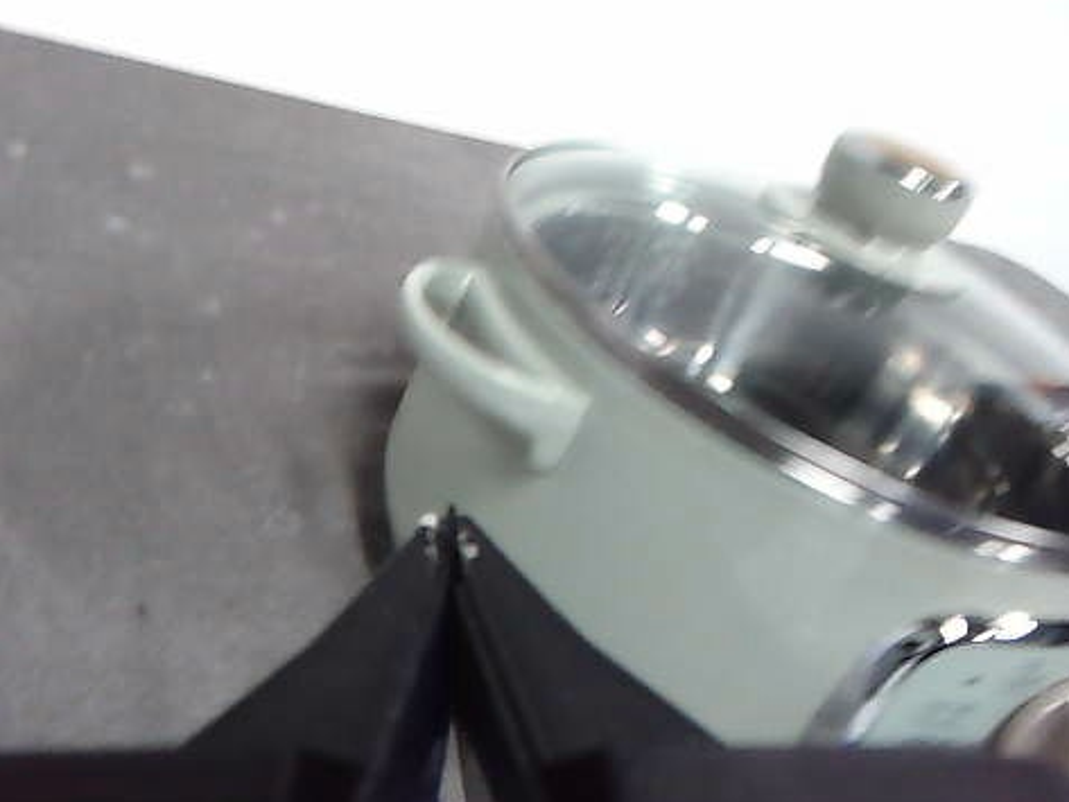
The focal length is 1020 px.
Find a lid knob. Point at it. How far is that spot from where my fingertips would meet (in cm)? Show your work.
Where the fingertips would meet: at (448, 551), depth: about 13.3 cm
Lid knob: at (880, 186), depth: about 31.5 cm
Ahead = object depth - fingertip depth = 31.5 - 13.3 = 18.2 cm
Right of the fingertips: about 13.2 cm
Down from the fingertips: about -7.5 cm
Distance = sqrt(ahead^2 + right^2 + down^2) = sqrt(18.2^2 + 13.2^2 + (-7.5)^2) = 23.7 cm
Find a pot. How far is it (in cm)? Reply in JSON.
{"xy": [796, 461], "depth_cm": 25.2}
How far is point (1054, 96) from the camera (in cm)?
102.8
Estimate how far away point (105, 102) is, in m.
0.672
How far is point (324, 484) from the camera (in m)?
0.413
